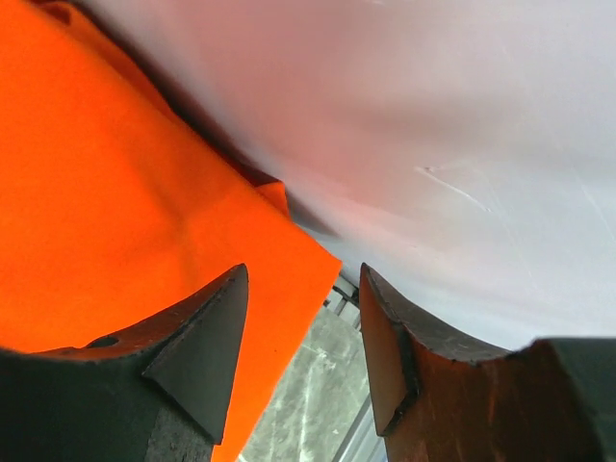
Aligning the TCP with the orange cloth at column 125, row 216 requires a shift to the left.
